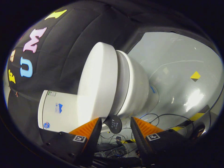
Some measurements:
[request] Range to the tank near column 58, row 110? Use centimeters. Just the number.
[reply] 36.9
[request] does pixel column 178, row 80 sit closer to the lens than pixel column 164, row 68 does
[reply] yes
[request] camera to pixel column 165, row 38 distance pls
Use centimeters. Just the number.
[reply] 41.9
[request] Which object, pixel column 171, row 56 or pixel column 61, row 58, has more distance to the camera?
[reply] pixel column 61, row 58
